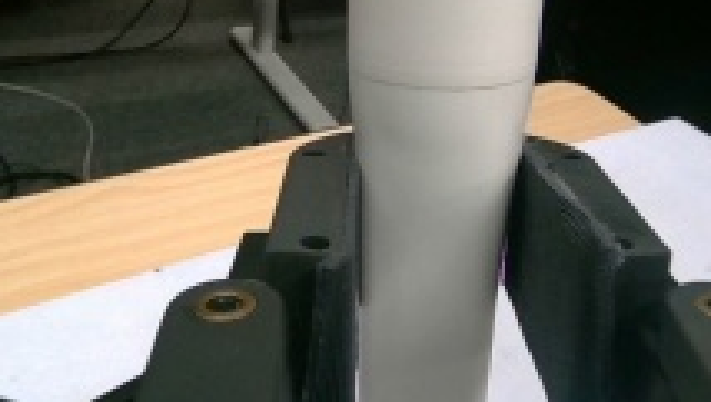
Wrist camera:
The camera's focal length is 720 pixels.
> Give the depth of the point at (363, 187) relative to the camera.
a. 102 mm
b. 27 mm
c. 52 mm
a
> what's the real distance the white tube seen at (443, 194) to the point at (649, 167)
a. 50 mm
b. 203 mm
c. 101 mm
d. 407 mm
d
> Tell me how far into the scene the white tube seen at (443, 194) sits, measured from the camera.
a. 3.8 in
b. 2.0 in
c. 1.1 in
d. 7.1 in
a
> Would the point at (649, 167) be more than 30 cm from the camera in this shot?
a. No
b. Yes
b
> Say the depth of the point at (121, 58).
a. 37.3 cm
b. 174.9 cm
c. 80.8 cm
b
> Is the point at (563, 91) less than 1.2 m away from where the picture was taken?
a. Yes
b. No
a
